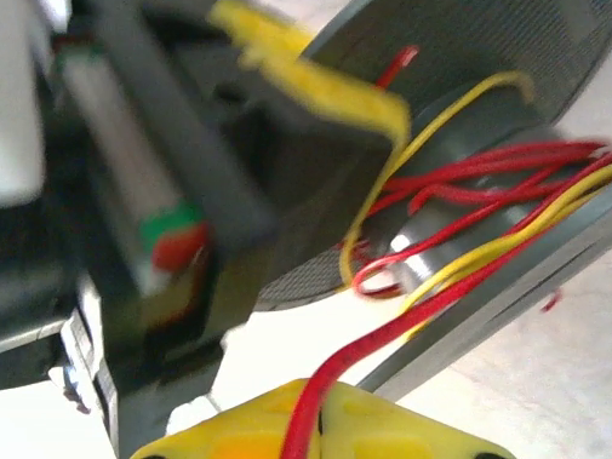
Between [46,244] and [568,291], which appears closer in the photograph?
[46,244]

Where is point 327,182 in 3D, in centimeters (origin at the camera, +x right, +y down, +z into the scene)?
(0.5, -1.0, 10.1)

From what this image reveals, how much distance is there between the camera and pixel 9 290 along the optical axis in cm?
7.4

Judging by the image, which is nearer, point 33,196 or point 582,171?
point 33,196

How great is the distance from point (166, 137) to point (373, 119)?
0.056m

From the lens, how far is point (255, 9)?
0.388 feet

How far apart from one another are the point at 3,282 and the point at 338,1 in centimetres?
38.4

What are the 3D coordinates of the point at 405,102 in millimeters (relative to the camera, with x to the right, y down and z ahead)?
(29, -37, 138)

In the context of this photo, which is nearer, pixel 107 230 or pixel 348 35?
pixel 107 230

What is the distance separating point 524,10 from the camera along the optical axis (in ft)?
0.445

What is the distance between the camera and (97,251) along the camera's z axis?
6.1 centimetres

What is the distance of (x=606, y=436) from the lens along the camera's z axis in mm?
268

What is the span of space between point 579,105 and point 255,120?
28.0 centimetres

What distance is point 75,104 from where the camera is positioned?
0.067 metres

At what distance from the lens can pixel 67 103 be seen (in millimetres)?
68

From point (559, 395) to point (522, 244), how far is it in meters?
0.210

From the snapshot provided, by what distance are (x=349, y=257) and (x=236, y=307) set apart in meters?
0.099

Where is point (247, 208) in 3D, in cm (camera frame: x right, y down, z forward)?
(-0.7, -0.3, 6.1)

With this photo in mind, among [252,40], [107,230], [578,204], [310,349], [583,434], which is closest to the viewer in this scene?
[107,230]

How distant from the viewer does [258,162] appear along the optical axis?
0.088 metres

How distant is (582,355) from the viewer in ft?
0.912

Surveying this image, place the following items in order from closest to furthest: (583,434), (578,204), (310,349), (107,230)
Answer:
1. (107,230)
2. (578,204)
3. (583,434)
4. (310,349)
